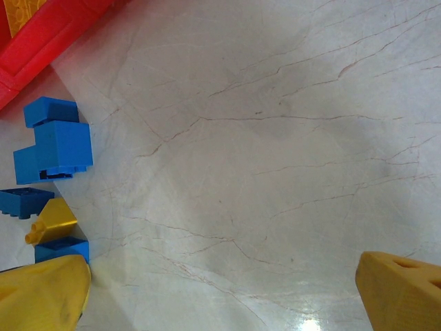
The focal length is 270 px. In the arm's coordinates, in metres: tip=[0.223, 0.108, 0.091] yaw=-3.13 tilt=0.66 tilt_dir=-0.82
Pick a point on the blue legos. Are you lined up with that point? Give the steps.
Blue legos: at (58, 145)
Going straight down, the gripper lands at: (282, 224)
Gap right in the picture ≈ -0.174 m
Gap up in the picture ≈ 0.056 m
Picture right, in the arm's axes = (cos(yaw), sin(yaw)) = (cos(-3.13), sin(-3.13)) = (-1.000, -0.012)
Picture up, in the arm's axes = (-sin(yaw), cos(yaw)) = (0.012, -1.000)
Move = gap right * picture right + gap up * picture up = -0.174 * (-1.000, -0.012) + 0.056 * (0.012, -1.000) = (0.175, -0.054) m
New position = tip + move = (0.223, 0.108) + (0.175, -0.054) = (0.398, 0.054) m
Length of the move = sqrt(0.175^2 + (-0.054)^2) = 0.183 m
Lined up (within 0.02 m)? 0.183 >= 0.02, so no
